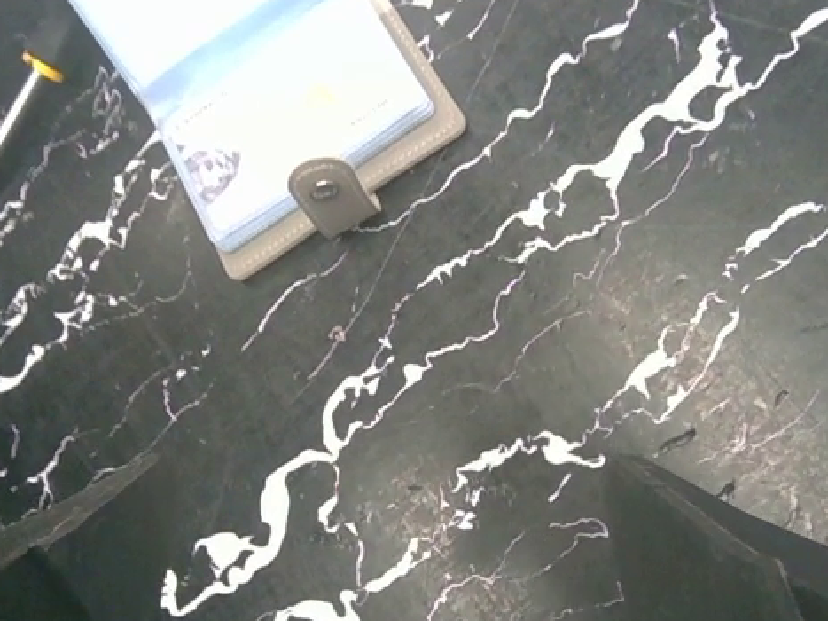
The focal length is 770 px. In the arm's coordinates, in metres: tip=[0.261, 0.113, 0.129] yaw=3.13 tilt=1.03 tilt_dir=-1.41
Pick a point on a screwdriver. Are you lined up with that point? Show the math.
Screwdriver: pixel (52, 36)
Spot straight below the gripper: (486, 471)
Gap right in the image ≈ -0.173 m
Gap up in the image ≈ 0.179 m
Image right, in the arm's axes = (cos(yaw), sin(yaw)) = (cos(3.13), sin(3.13)) = (-1.000, 0.012)
Image up, in the arm's axes = (-sin(yaw), cos(yaw)) = (-0.012, -1.000)
Move = gap right × image right + gap up × image up = -0.173 × (-1.000, 0.012) + 0.179 × (-0.012, -1.000) = (0.171, -0.181) m
Goal = tip + move = (0.261, 0.113) + (0.171, -0.181) = (0.432, -0.068) m
Length of the move = √(0.171² + (-0.181)²) = 0.249 m
Lined up (within 0.02 m)? 0.249 ≥ 0.02, so no
